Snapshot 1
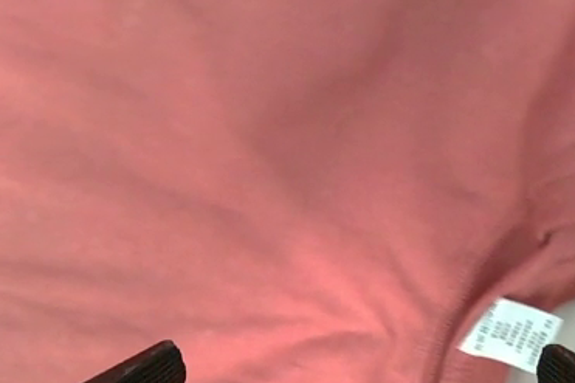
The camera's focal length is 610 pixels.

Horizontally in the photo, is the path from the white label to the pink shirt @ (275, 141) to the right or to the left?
left
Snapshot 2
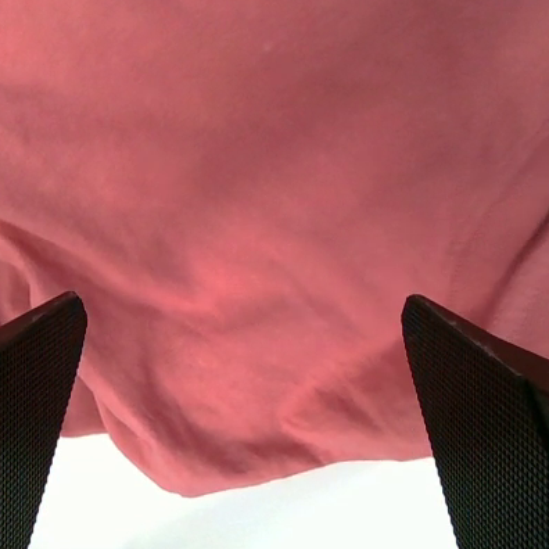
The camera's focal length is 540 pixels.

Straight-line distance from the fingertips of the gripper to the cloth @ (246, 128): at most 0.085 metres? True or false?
true
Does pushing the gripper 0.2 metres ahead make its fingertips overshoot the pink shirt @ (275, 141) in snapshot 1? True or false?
true
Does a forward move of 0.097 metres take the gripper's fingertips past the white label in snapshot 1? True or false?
true
